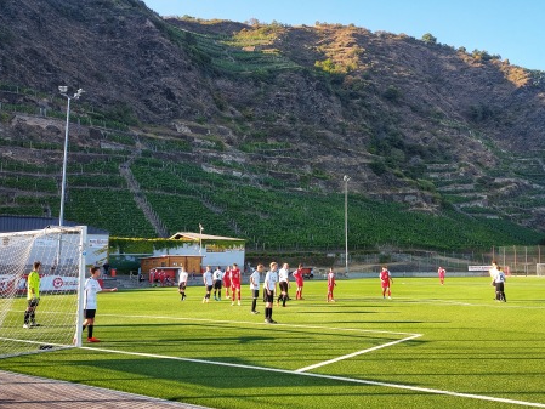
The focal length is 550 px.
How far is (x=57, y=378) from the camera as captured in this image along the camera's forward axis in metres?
10.0

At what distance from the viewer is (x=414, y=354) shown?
11.6 metres

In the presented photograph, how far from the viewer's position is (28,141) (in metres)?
77.2

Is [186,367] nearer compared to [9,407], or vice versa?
[9,407]

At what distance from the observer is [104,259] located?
5153 cm

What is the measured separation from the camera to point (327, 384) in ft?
30.2

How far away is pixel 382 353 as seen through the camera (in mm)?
11827

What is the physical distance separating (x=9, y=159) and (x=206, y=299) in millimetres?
53748

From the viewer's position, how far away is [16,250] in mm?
19431

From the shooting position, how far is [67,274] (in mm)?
35744

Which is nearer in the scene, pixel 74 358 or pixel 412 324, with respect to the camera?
pixel 74 358

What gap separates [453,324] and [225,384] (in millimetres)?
9689

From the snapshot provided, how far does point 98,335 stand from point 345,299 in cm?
1581

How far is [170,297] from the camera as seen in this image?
102 feet

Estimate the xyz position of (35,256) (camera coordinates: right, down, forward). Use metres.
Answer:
(-16.33, 3.62, 39.06)

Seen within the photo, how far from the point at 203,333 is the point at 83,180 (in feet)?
200

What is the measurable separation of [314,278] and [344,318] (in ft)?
136

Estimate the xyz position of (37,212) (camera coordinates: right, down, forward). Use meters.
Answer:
(-26.05, 0.95, 62.63)

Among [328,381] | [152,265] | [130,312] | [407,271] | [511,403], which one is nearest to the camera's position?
[511,403]

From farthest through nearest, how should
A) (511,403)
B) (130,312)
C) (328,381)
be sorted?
(130,312)
(328,381)
(511,403)

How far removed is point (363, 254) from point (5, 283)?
164 ft

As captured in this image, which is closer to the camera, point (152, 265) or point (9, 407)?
point (9, 407)

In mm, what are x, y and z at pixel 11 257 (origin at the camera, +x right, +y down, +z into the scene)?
(-9835, 2022, 21396)
